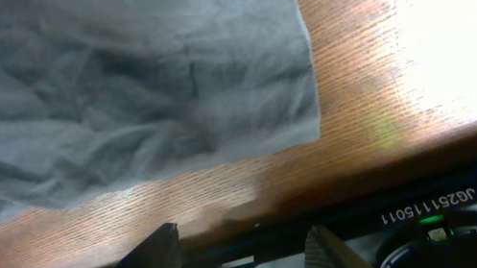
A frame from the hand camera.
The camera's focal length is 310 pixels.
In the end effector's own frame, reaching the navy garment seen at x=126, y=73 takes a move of 0.049m left, 0.036m up and 0.058m forward.
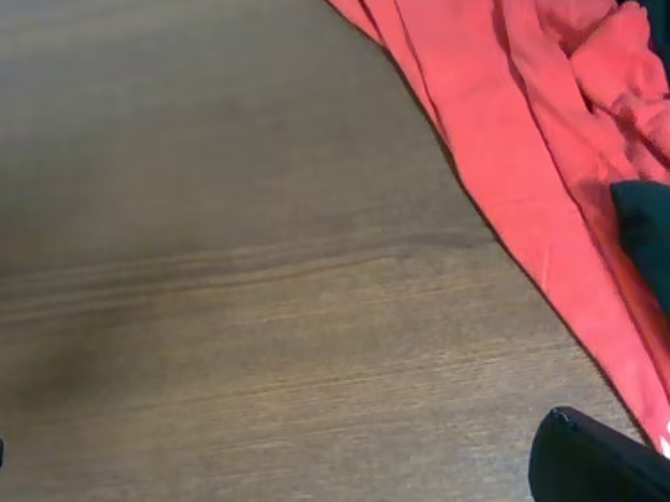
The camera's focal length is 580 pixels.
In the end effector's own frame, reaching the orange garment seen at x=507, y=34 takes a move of 0.185m right, 0.018m up and 0.390m forward.
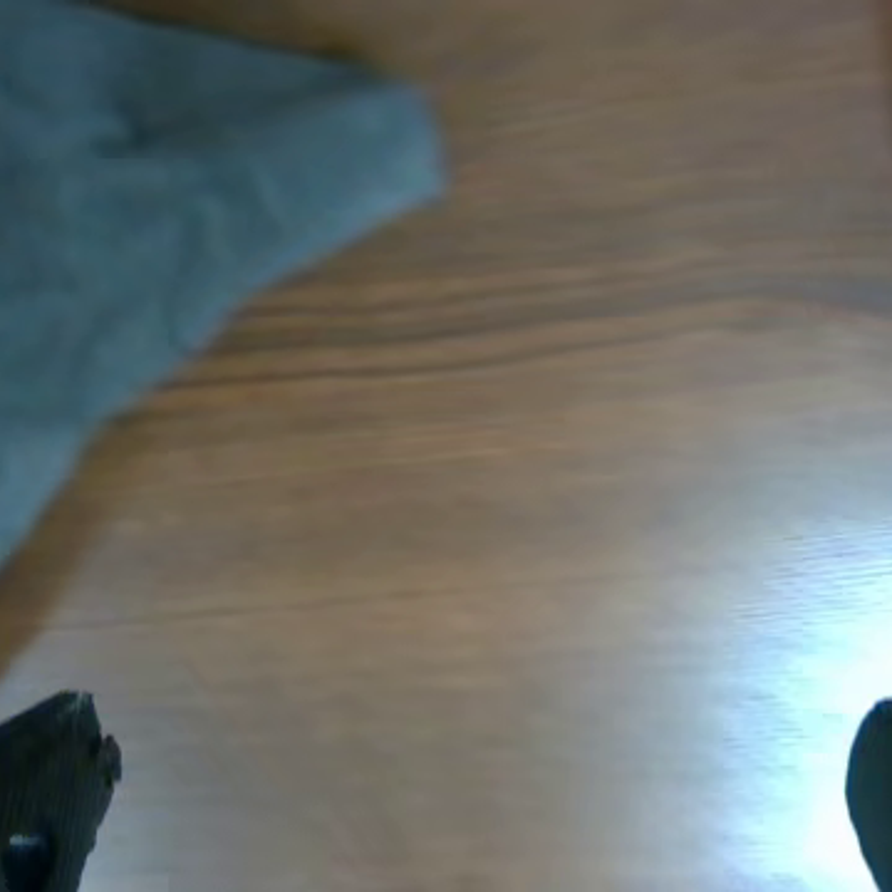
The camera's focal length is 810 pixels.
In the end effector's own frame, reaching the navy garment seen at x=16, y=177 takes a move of 0.146m left, 0.044m up and 0.188m forward.
